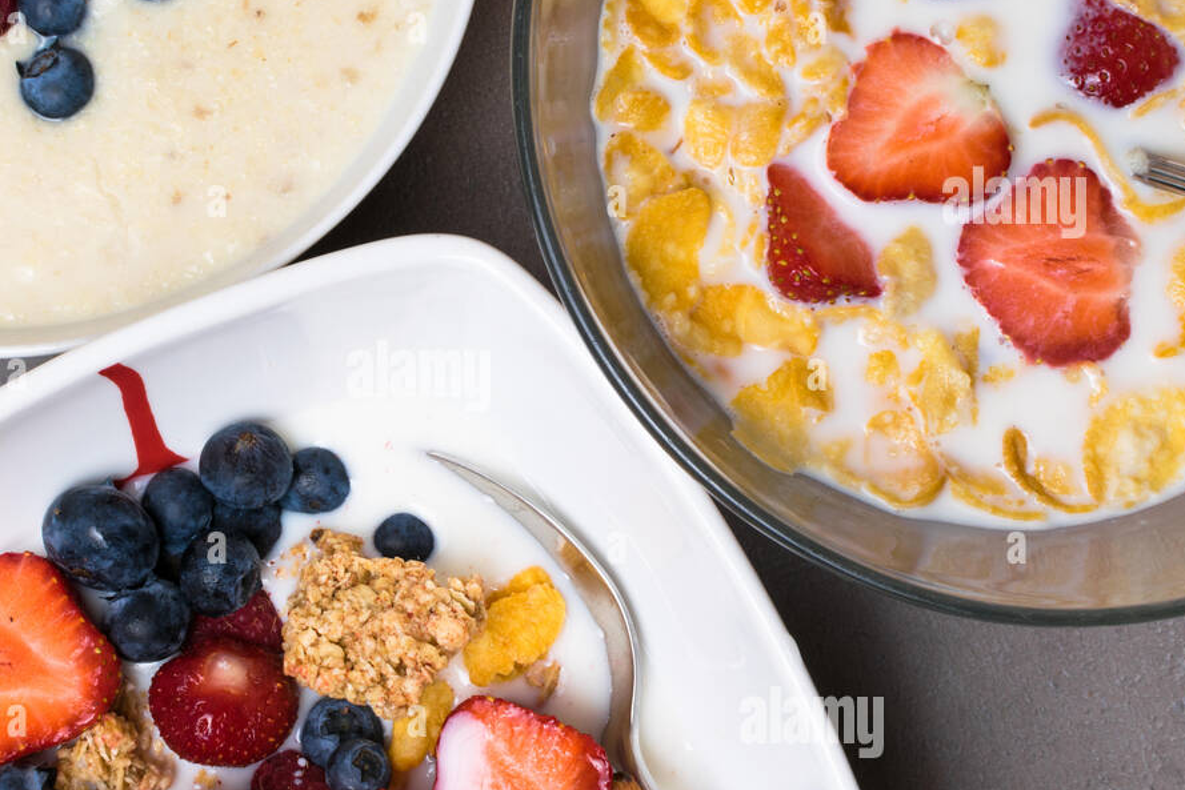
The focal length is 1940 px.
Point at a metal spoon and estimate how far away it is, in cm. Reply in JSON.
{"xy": [625, 705], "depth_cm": 25.7}
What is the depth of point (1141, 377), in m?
0.23
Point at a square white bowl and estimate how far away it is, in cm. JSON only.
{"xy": [192, 393], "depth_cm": 25.8}
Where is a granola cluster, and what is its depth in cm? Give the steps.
Position in the image: (376, 625)
Endpoints: (287, 618), (477, 630)
Apparent size = sqrt((477 - 287)^2 + (630 - 618)^2) = 190 px
Actual size ≈ 2.5 cm
Distance = focal length * actual size / apparent size = 1940 * 2.5 / 190 = 25.5 cm
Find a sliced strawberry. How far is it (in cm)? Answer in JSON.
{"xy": [15, 668], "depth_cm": 25.4}
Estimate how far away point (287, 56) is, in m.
0.26
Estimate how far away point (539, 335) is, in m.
0.26
